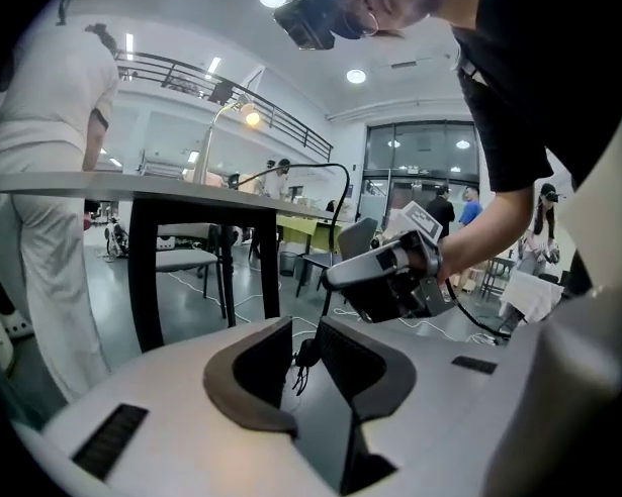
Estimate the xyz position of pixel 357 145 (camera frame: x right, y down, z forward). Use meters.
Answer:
(1.564, -3.400, 4.369)

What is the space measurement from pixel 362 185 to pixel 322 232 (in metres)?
3.527

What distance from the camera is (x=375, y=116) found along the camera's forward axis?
3.790 m

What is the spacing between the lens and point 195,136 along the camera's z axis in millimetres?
2448

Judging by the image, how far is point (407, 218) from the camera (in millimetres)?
188

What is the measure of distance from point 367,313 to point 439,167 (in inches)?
202.01

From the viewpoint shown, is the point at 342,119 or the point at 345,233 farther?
the point at 342,119

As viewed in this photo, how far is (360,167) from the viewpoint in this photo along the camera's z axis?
4.409 m

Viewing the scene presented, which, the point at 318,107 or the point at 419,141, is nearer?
the point at 419,141

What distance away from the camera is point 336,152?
4.867m

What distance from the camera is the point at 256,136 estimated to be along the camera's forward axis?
279.5cm

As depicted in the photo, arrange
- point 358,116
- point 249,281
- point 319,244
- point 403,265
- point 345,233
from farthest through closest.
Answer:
point 358,116, point 319,244, point 249,281, point 345,233, point 403,265

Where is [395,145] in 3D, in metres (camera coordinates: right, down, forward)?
(2.688, -3.196, 3.877)

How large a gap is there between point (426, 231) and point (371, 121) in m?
5.911

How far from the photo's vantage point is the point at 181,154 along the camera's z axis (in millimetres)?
3040

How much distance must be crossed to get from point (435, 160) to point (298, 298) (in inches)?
196.50

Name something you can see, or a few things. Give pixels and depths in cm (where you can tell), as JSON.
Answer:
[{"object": "lamp", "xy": [250, 116], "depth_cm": 43.5}, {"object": "chair", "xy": [343, 242], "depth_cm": 101.1}, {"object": "cable", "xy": [303, 355]}]

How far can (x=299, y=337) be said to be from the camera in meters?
0.884
